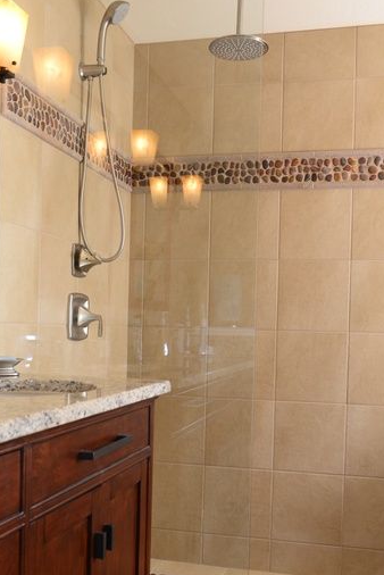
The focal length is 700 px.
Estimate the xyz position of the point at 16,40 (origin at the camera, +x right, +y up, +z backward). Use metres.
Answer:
(-0.50, 0.70, -2.05)

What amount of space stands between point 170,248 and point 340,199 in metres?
1.27

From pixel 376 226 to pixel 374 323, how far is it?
422mm

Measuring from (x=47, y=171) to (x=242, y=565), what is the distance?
135 centimetres

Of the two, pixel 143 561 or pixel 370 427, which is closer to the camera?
pixel 143 561

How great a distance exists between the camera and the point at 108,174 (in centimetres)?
213

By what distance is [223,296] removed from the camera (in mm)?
2098

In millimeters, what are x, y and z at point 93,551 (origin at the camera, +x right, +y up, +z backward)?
(-216, -580, -1500)

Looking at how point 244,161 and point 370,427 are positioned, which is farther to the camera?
point 370,427

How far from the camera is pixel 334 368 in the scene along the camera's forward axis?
10.1 ft

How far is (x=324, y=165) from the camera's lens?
10.3 ft

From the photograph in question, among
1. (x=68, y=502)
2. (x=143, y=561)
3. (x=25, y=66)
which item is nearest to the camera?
(x=68, y=502)

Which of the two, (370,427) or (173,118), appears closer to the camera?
(173,118)

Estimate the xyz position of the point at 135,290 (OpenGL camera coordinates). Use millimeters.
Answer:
(-170, -10, -2123)

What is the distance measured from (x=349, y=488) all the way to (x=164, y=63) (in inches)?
77.7

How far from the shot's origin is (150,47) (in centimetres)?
211

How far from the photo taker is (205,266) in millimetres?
2092

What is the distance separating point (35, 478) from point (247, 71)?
4.50 ft

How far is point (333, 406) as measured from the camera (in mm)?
3074

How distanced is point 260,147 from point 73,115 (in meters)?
1.26

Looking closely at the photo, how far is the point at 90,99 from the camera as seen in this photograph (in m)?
2.14

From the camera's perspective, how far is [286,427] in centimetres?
311

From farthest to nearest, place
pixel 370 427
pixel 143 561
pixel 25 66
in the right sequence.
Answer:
1. pixel 370 427
2. pixel 25 66
3. pixel 143 561
